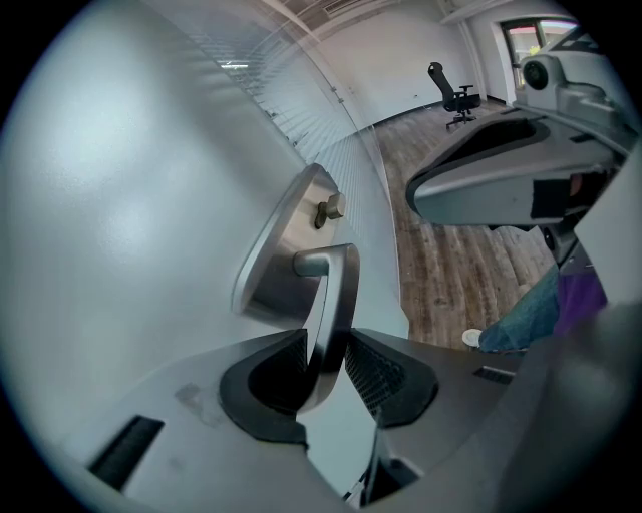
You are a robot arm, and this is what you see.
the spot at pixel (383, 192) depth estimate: 48 inches
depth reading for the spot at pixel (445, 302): 30 inches
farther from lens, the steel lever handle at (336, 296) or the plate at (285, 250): The plate
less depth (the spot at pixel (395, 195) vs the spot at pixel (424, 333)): The spot at pixel (424, 333)
